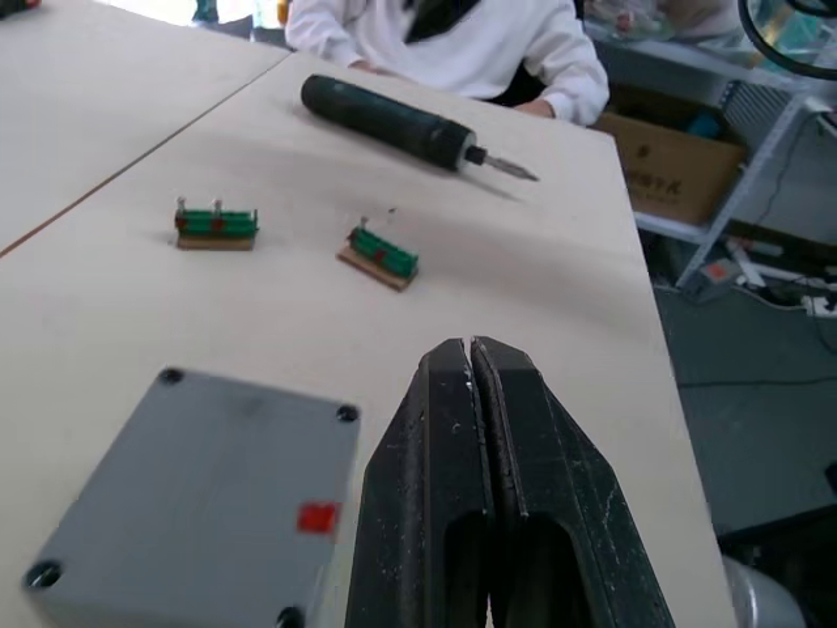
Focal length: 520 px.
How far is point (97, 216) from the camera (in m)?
0.31
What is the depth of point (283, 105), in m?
0.49
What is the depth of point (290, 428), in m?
0.17
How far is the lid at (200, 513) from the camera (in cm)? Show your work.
True size: about 7.1 cm
Opposite edges: (83, 489), (334, 542)
Apparent size = sqrt((334 - 83)^2 + (542 - 489)^2) = 257 px
Distance from the camera = focal length * true size / apparent size = 520 * 7.1 / 257 = 14.4 cm
